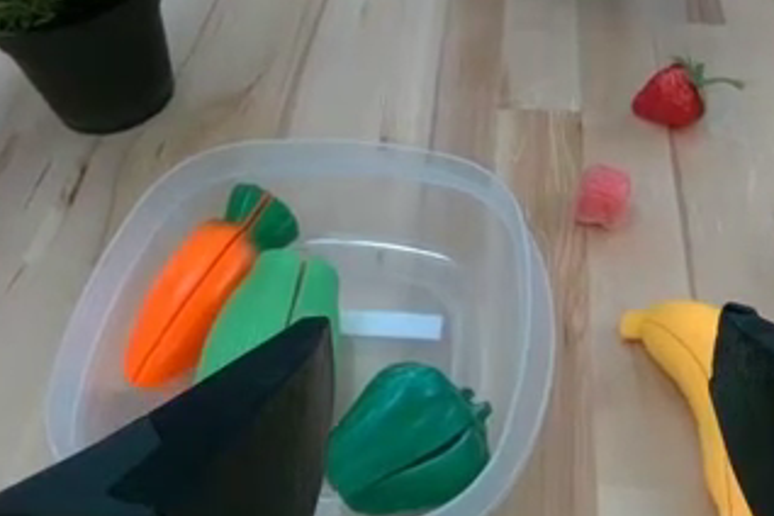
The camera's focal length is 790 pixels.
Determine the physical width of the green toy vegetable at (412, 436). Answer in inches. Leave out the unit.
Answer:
1.7
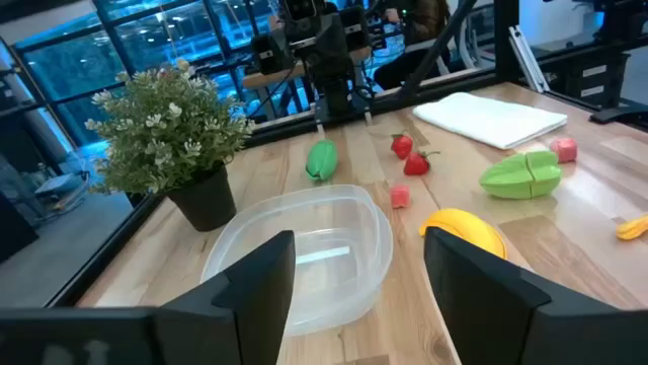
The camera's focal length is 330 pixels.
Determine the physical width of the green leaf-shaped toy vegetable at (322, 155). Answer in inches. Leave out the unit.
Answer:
1.9
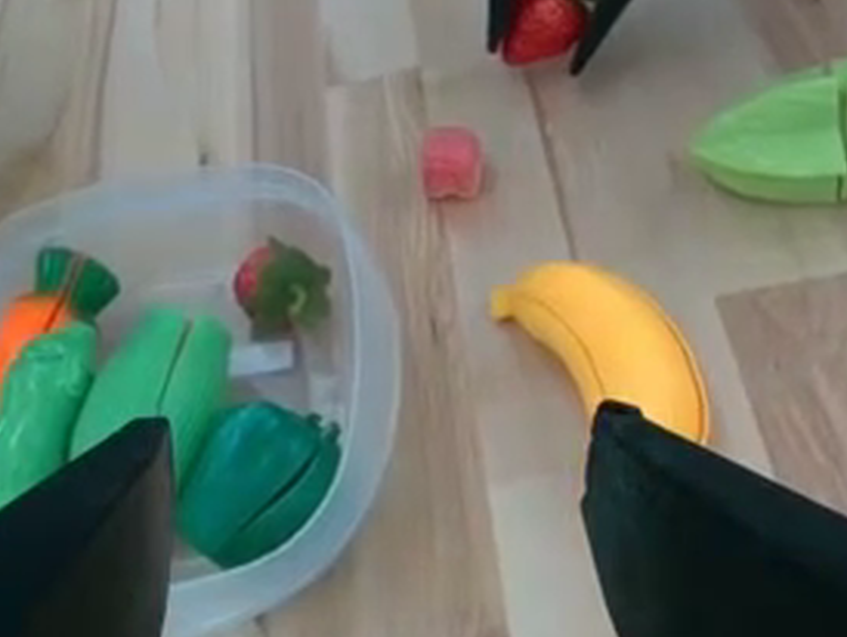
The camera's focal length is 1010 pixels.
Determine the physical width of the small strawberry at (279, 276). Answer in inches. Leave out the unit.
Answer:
1.2
